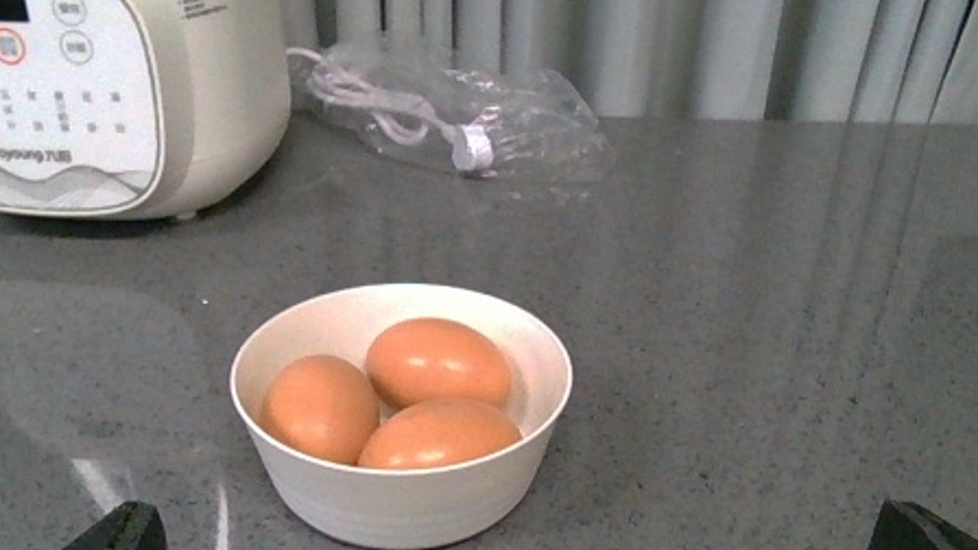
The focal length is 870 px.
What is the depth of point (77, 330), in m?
0.411
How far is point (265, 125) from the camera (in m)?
0.533
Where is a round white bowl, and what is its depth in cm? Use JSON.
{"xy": [367, 507], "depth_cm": 27.1}
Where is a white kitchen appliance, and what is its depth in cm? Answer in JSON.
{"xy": [75, 9], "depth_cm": 42.4}
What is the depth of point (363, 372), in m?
0.345
